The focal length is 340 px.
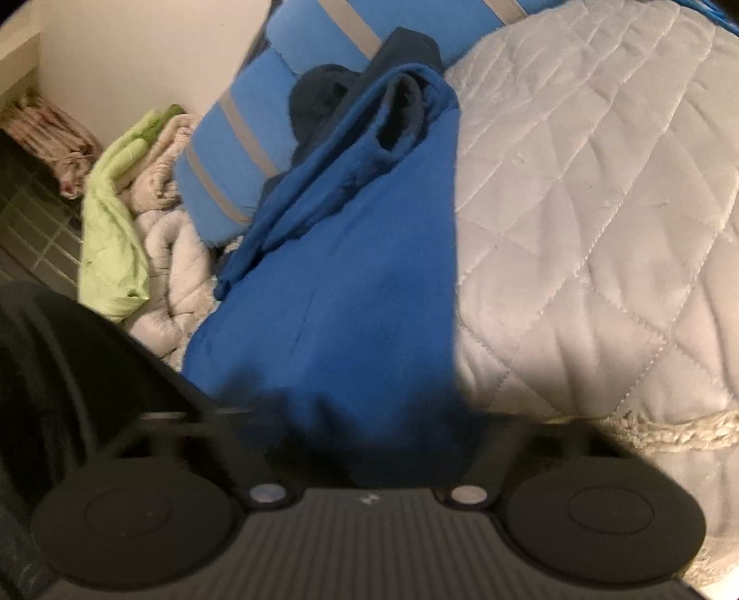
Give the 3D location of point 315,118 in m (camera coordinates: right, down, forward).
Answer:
(-0.088, -0.337, 0.519)

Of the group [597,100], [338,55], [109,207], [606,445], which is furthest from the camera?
[109,207]

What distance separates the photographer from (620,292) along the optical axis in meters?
0.10

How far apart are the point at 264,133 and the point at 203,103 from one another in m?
0.66

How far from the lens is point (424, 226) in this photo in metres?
0.20

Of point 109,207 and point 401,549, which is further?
point 109,207

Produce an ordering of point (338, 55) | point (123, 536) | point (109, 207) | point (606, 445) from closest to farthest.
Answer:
point (123, 536), point (606, 445), point (338, 55), point (109, 207)

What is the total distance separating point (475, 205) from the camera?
189 mm

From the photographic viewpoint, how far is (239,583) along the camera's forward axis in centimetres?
3.6

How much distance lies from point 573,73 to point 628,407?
23.9 centimetres

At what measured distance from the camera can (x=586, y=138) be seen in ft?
0.48

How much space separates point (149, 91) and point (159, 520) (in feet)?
5.30

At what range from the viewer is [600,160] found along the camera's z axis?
0.13 meters

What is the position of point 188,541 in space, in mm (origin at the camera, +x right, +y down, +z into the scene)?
(-28, 35, 41)

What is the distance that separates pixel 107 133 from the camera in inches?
49.94

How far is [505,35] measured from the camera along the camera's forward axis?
11.49 inches

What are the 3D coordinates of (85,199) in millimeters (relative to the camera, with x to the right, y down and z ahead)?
(-900, -379, 797)

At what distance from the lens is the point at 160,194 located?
3.030 ft

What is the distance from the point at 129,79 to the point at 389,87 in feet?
4.71

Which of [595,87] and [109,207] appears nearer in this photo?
[595,87]

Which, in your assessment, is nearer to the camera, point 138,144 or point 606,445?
point 606,445

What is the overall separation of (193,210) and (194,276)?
0.651 ft

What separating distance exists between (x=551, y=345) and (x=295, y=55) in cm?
66.9
